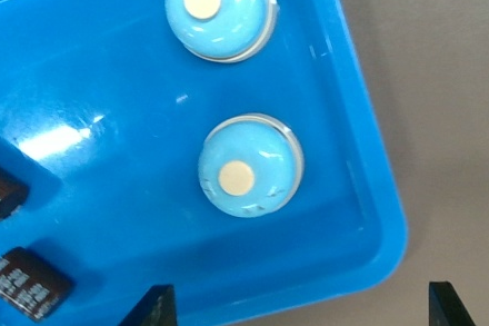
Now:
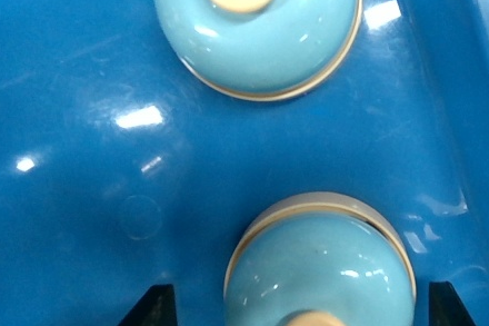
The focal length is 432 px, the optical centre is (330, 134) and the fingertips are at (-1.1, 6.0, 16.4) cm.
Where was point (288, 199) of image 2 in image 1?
[238, 115]
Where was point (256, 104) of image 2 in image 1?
[220, 64]
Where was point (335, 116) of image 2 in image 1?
[262, 71]
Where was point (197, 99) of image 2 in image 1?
[191, 61]
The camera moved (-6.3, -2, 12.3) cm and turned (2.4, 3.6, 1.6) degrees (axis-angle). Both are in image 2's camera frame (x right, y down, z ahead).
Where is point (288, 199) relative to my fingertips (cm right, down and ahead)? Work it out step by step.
Match in image 1: (238, 115)
Lens distortion: small
Without the rotation = (238, 115) rotated by (-2.4, -3.6, -1.6) degrees = (209, 136)
Shift in x = 209 - 288 = -79 px
Pixels from centre = 209 - 330 = -121 px
Depth = (focal length * move right - pixels from centre * move ahead) / shift = (432 * (-6.3) - (-121) * 12.3) / (-79) = (-2721.6 - (-1488.3)) / (-79) = -1233.3 / (-79) = 15.6 cm
Right of the camera = (x - centre x) * depth / focal length = (288 - 330) * 15.6 / 432 = -1.5 cm
Down from the camera = (y - centre y) * depth / focal length = (199 - 134) * 15.6 / 432 = 2.3 cm
From the fingertips = (right, down, depth) - fingertips = (-1.5, 2.3, 15.6) - (-1.1, 6.0, 16.4) = (-0.4, -3.7, -0.8) cm
If I closed now, would that point be between the fingertips? no
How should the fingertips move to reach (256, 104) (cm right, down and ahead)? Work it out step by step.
Match in image 1: (220, 64)
Lens distortion: small
Without the rotation = (220, 64) rotated by (-2.4, -3.6, -1.6) degrees = (190, 85)
Shift in x = 190 - 256 = -66 px
Pixels from centre = 190 - 330 = -140 px
Depth = (focal length * move right - pixels from centre * move ahead) / shift = (432 * (-6.3) - (-140) * 12.3) / (-66) = (-2721.6 - (-1722)) / (-66) = -999.6 / (-66) = 15.1 cm
Right of the camera = (x - centre x) * depth / focal length = (256 - 330) * 15.1 / 432 = -2.6 cm
Down from the camera = (y - centre y) * depth / focal length = (104 - 134) * 15.1 / 432 = -1.0 cm
From the fingertips = (right, down, depth) - fingertips = (-2.6, -1.0, 15.1) - (-1.1, 6.0, 16.4) = (-1.5, -7.0, -1.3) cm
If I closed now, would that point be between the fingertips? no
